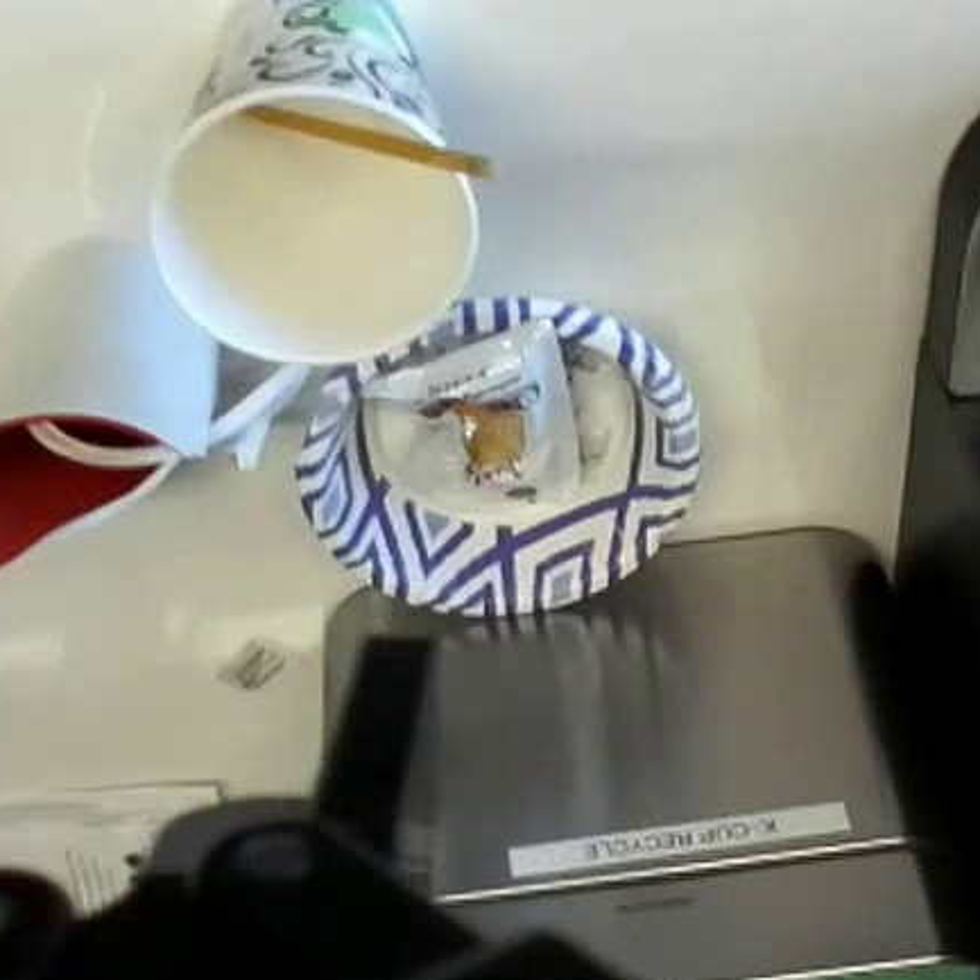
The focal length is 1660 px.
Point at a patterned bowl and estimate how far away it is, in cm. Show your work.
Pixel: (469, 566)
Opposite edges: (297, 457), (698, 457)
Size in the image = 698 - 297 = 401 px
Physical size ≈ 14.9 cm
Depth = focal length * physical size / size in the image = 1660 * 14.9 / 401 = 61.7 cm
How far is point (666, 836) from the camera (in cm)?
58.7
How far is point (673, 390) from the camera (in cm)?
60.0
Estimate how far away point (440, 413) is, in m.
0.606
